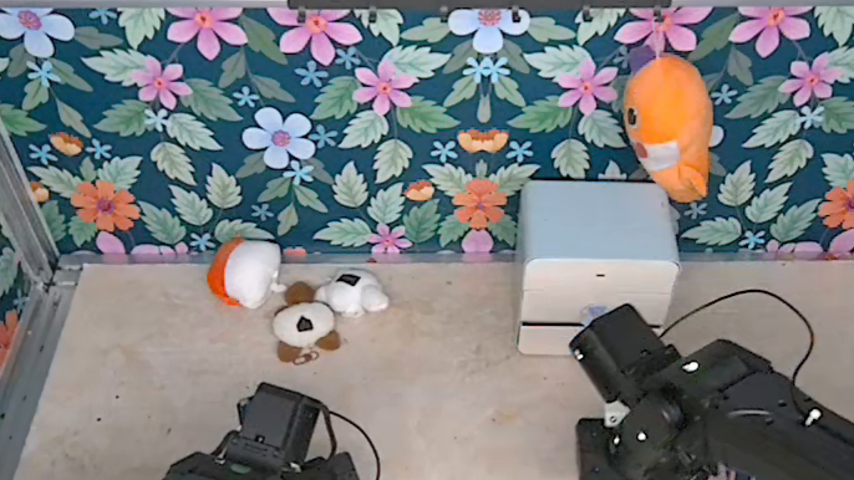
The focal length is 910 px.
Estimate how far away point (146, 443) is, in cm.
106.5
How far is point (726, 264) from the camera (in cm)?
124.2
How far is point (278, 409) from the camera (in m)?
0.751
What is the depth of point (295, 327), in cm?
111.4
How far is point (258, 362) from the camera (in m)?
1.131
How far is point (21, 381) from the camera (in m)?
1.146
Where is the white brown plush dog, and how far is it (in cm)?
(304, 325), 111.3 cm
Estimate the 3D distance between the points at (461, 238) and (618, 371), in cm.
55.2
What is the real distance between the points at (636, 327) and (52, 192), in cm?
81.9
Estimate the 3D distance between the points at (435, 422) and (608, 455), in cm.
30.3
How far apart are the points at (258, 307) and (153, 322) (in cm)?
13.9
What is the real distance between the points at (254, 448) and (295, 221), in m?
0.541
